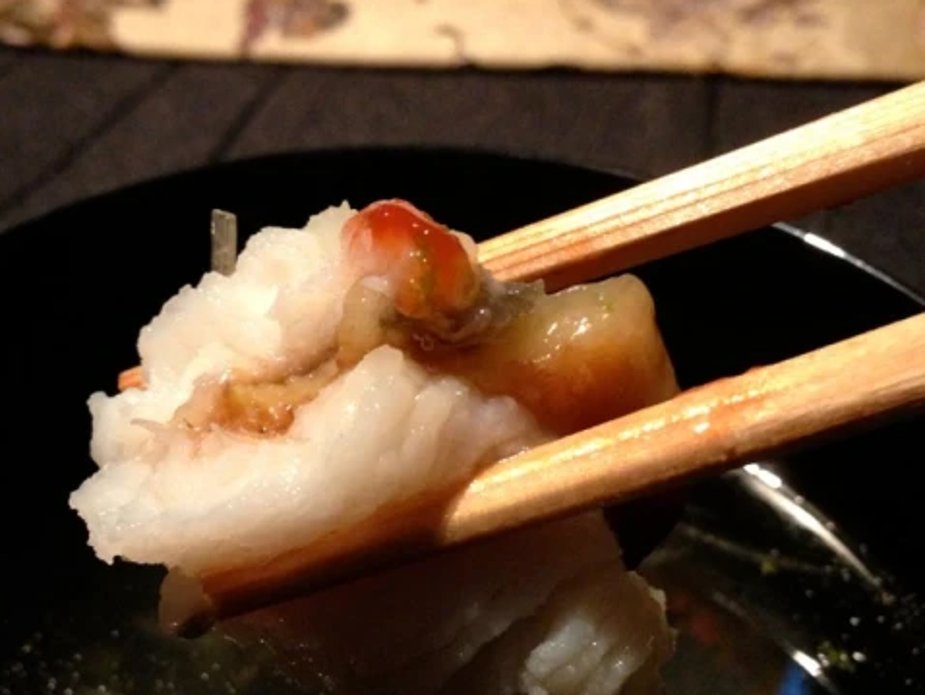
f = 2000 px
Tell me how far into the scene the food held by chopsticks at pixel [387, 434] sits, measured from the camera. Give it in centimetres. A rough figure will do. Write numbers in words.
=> sixteen centimetres
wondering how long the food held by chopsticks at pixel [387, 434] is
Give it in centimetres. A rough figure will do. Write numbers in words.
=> five centimetres
